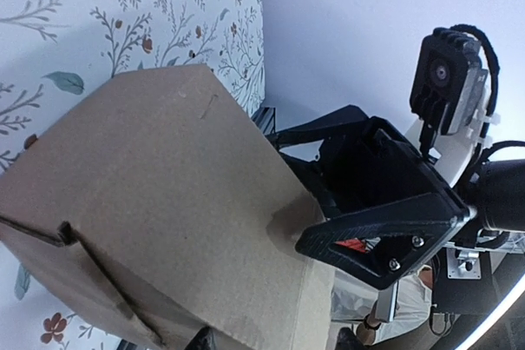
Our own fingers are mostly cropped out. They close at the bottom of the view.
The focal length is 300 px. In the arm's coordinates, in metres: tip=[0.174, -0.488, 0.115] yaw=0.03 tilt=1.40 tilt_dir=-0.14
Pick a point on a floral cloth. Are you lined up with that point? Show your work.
Floral cloth: at (72, 37)
Where the gripper would land, going straight down: (226, 334)
Gap right in the picture ≈ 0.064 m (as if seen from straight overhead; perspective puts the point's pixel left of the landing spot)
Gap up in the picture ≈ 0.097 m
Picture right, in the arm's axes = (cos(yaw), sin(yaw)) = (cos(0.03), sin(0.03)) = (1.000, 0.030)
Picture up, in the arm's axes = (-sin(yaw), cos(yaw)) = (-0.030, 1.000)
Move = gap right · picture right + gap up · picture up = 0.064 · (1.000, 0.030) + 0.097 · (-0.030, 1.000) = (0.061, 0.099) m
Goal = tip + move = (0.174, -0.488) + (0.061, 0.099) = (0.235, -0.389) m
Distance to move = √(0.061² + 0.099²) = 0.116 m
Lined up (within 0.02 m)? 0.116 ≥ 0.02, so no
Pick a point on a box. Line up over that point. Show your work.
Box: at (153, 209)
Where the gripper would land, going straight down: (226, 334)
Gap right in the picture ≈ 0.013 m (as if seen from straight overhead; perspective puts the point's pixel left of the landing spot)
Gap up in the picture ≈ 0.043 m
Picture right, in the arm's axes = (cos(yaw), sin(yaw)) = (cos(0.03), sin(0.03)) = (1.000, 0.030)
Picture up, in the arm's axes = (-sin(yaw), cos(yaw)) = (-0.030, 1.000)
Move = gap right · picture right + gap up · picture up = 0.013 · (1.000, 0.030) + 0.043 · (-0.030, 1.000) = (0.012, 0.043) m
Goal = tip + move = (0.174, -0.488) + (0.012, 0.043) = (0.186, -0.445) m
Distance to move = √(0.012² + 0.043²) = 0.045 m
Lined up to begin with (within 0.02 m)? 0.045 ≥ 0.02, so no
